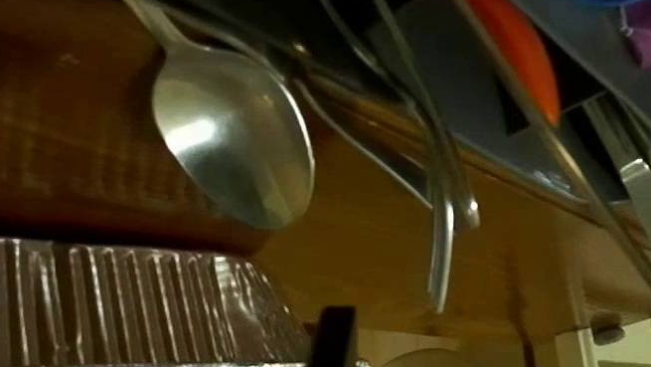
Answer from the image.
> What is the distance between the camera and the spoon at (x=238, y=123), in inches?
8.7 inches.
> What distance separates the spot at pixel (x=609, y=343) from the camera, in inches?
29.8 inches.
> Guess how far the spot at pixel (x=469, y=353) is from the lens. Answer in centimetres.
171.1 centimetres.
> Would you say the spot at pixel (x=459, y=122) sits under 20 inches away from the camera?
Yes.
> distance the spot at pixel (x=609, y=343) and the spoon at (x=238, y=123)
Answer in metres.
0.661 metres.
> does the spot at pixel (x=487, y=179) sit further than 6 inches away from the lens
Yes.
